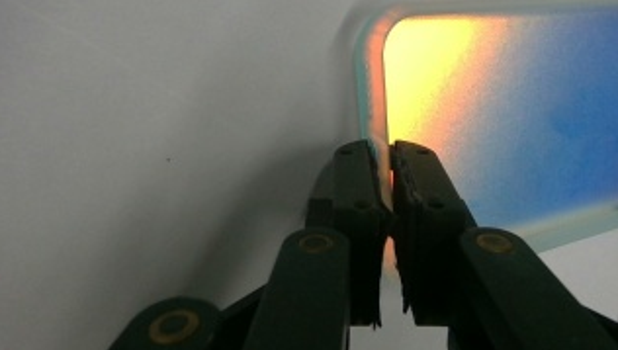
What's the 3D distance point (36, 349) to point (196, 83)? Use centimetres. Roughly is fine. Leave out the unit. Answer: 7
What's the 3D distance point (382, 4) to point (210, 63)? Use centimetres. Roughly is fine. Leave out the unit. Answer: 4
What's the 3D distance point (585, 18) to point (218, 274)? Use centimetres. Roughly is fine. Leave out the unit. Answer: 13
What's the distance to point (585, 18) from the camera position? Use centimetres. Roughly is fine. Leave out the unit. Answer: 12
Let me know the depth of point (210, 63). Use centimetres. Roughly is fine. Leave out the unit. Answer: 9
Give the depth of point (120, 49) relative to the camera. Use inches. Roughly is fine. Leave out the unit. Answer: 4
